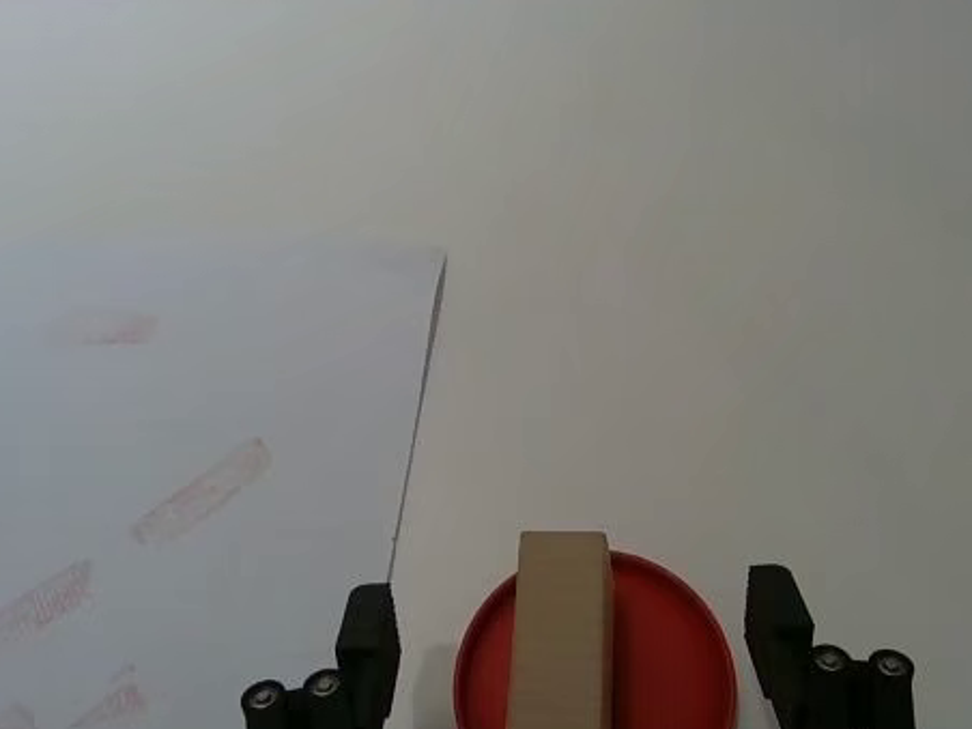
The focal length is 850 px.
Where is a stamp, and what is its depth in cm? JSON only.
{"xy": [562, 648], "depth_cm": 16.8}
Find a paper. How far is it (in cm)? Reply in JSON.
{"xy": [123, 491], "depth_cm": 24.5}
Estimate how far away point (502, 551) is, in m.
0.229
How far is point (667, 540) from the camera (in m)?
0.228
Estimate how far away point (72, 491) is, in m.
0.246
